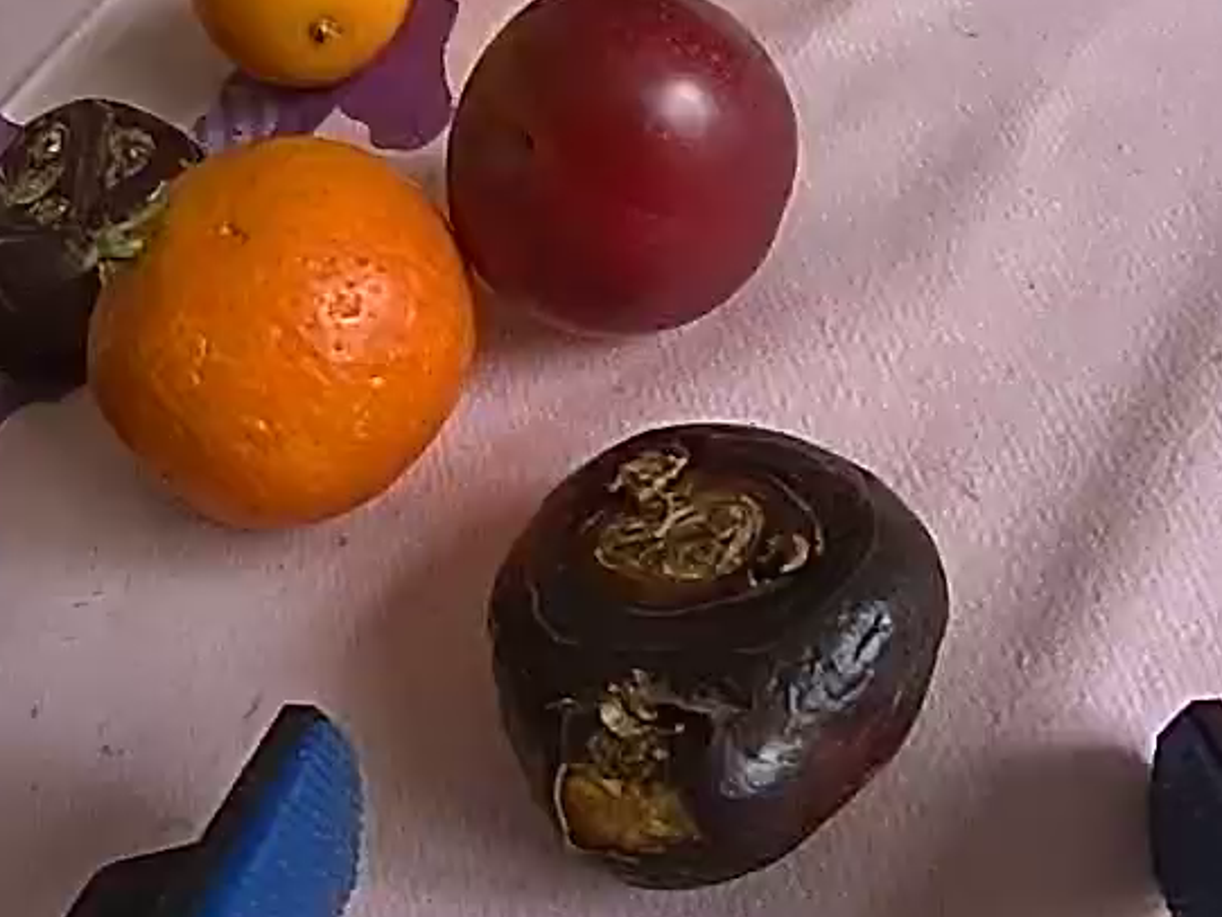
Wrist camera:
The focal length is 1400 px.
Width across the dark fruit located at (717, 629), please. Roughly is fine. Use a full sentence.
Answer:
The dark fruit located at (717, 629) is roughly 4 centimetres across.
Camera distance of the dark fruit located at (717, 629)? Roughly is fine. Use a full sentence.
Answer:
The camera is separated from the dark fruit located at (717, 629) by 12 centimetres.
